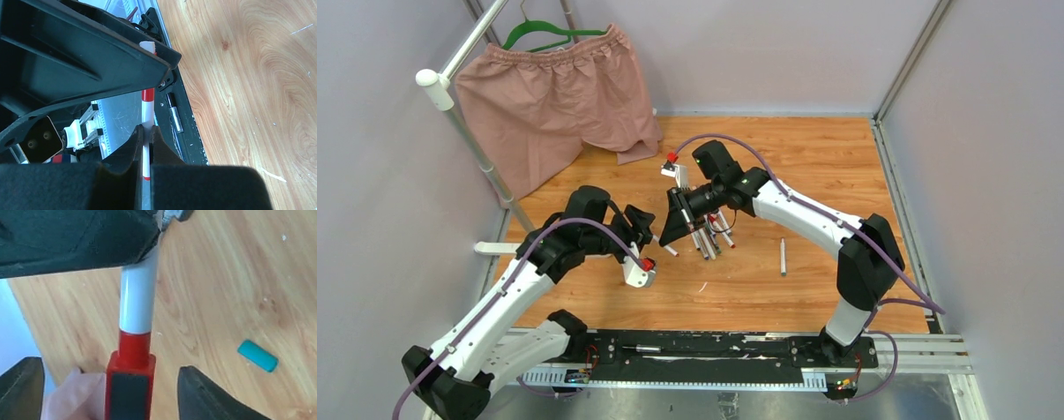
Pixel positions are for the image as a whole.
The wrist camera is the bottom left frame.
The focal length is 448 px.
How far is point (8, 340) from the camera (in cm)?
71.4
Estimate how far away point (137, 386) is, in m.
0.122
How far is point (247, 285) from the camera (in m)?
0.344
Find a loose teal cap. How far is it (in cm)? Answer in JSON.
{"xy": [258, 355], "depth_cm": 34.8}
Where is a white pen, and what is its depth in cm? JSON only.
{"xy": [143, 268], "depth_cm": 11.1}
